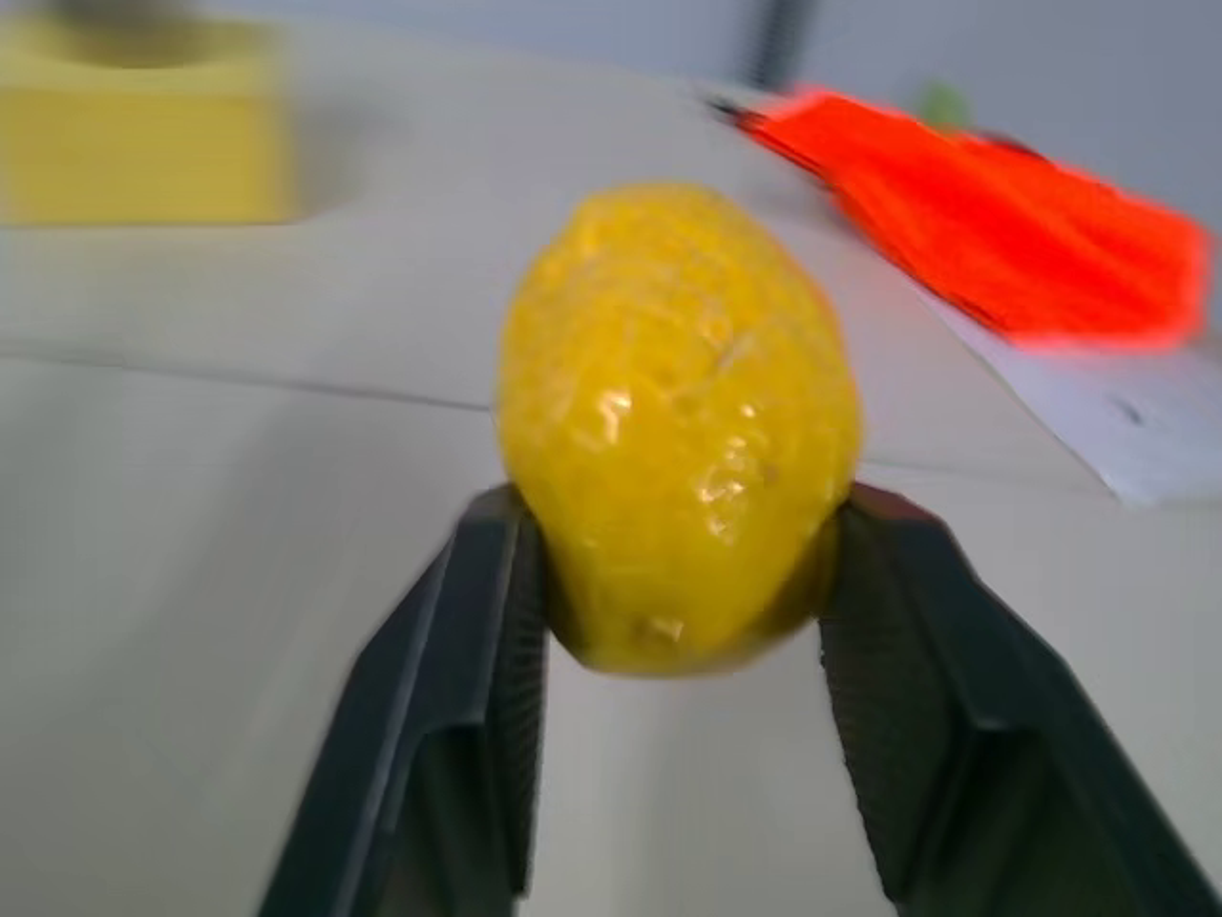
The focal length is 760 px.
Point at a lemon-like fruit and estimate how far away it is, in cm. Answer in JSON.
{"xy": [680, 415], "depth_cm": 7.4}
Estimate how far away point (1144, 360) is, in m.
0.326
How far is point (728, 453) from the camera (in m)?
0.074
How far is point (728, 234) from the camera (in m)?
0.088
